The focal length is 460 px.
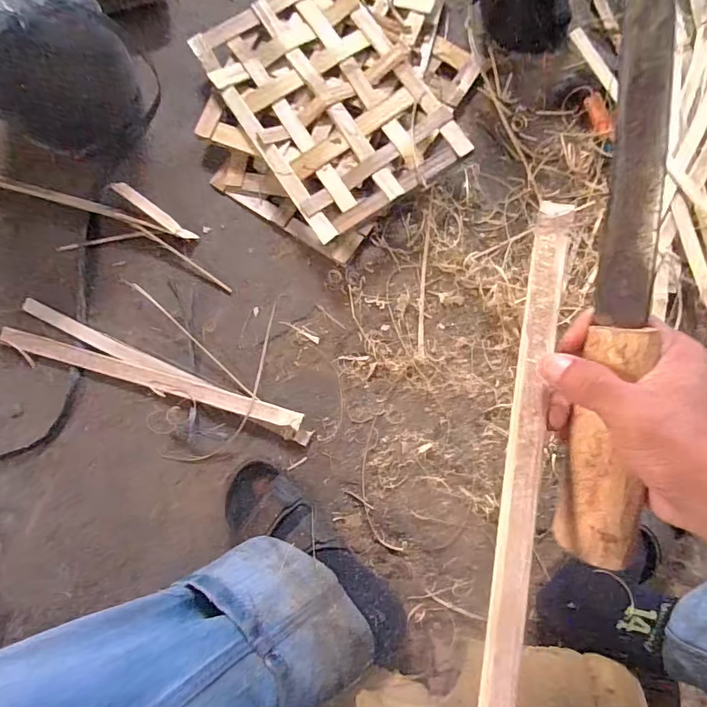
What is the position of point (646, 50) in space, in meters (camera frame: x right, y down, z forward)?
(0.142, -0.145, 0.228)

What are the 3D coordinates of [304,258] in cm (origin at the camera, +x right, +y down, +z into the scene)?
(-6.3, -12.4, 64.1)

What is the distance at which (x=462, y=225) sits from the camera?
62.8cm

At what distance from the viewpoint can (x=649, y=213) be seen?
0.744ft

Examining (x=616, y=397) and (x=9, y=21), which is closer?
(x=616, y=397)

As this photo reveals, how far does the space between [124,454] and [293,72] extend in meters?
0.55

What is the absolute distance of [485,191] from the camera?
633mm

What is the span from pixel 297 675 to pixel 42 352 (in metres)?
0.52

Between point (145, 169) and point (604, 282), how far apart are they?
62.4cm

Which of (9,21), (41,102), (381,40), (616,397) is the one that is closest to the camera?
(616,397)

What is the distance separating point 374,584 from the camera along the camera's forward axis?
19.66 inches

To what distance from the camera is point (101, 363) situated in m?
0.62

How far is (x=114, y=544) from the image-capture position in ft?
2.00

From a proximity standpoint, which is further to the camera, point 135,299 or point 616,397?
point 135,299

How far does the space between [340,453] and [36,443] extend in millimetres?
396

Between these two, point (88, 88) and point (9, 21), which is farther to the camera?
point (88, 88)

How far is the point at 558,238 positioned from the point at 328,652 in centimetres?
38.1

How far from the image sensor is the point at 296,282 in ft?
2.10

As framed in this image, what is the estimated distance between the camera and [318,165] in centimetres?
62.1

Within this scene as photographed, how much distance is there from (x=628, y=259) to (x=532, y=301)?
52 millimetres

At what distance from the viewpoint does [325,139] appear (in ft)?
2.06

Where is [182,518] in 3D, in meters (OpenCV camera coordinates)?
(-0.221, 0.218, 0.604)

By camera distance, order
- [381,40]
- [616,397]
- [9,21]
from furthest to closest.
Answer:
[381,40] > [9,21] > [616,397]
